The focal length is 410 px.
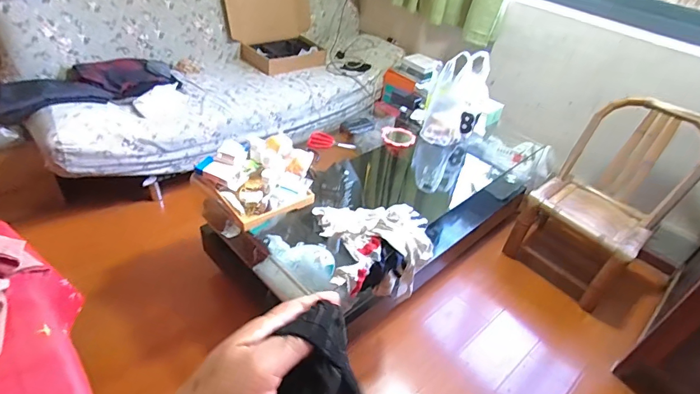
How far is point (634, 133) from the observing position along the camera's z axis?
161.5 centimetres

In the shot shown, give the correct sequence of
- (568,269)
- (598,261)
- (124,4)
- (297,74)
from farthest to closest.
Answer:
1. (297,74)
2. (124,4)
3. (568,269)
4. (598,261)

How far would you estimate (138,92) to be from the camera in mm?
1766

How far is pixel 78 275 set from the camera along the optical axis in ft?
4.904

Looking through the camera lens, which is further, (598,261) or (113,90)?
(113,90)

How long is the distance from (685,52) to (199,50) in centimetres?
218.0

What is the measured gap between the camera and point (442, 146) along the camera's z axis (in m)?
1.596

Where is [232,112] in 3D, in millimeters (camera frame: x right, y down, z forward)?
(-525, -380, 1830)

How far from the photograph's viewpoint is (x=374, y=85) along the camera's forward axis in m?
2.369

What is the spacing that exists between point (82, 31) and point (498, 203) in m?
1.928

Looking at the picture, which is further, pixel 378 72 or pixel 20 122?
pixel 378 72

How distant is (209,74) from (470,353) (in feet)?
5.861

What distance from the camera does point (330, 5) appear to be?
2583 millimetres

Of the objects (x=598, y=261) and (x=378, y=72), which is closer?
(x=598, y=261)

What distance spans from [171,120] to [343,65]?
1.109 metres

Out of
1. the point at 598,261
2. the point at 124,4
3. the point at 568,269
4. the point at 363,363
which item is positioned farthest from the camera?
the point at 124,4

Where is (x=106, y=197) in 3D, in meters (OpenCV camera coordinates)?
(-1.020, 0.001, 1.711)

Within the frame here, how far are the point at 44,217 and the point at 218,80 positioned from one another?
967 mm

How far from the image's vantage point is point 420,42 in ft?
8.371

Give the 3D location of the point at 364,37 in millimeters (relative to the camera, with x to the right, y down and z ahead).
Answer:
(93, -1003, 2574)

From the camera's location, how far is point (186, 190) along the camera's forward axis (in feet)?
5.862

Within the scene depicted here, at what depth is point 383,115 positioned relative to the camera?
247.5 centimetres

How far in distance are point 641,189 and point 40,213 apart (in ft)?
7.758
